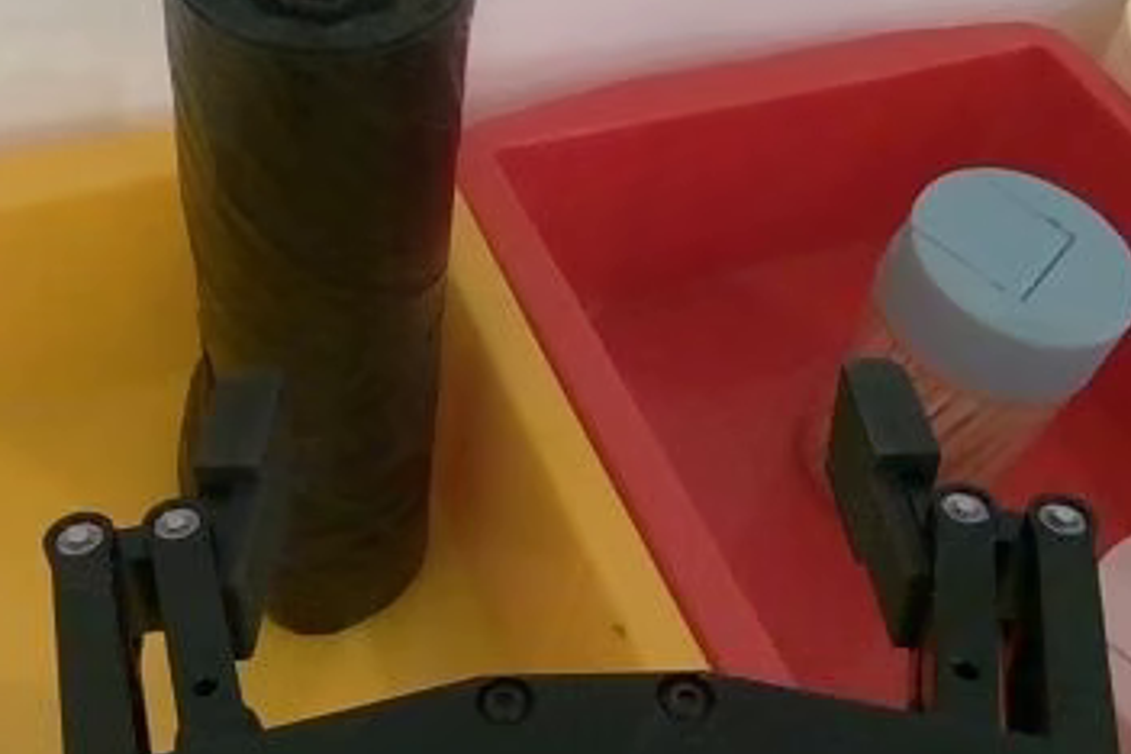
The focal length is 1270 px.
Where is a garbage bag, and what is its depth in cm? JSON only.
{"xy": [317, 223], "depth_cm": 18.5}
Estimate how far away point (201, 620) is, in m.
0.142
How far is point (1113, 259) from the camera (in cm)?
27.4
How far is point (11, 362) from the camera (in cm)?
28.8
